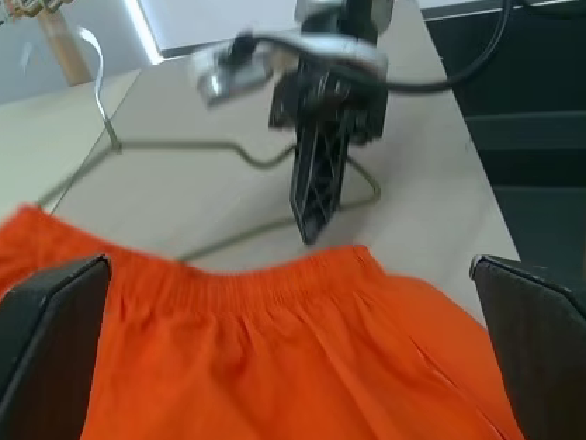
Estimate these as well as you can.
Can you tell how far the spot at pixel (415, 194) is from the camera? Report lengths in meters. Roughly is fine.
0.40
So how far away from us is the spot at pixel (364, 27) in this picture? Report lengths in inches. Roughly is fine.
14
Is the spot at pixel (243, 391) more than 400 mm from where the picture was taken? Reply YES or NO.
NO.
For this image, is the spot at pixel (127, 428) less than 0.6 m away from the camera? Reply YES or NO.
YES.
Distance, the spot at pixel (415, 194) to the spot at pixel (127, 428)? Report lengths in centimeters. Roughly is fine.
24
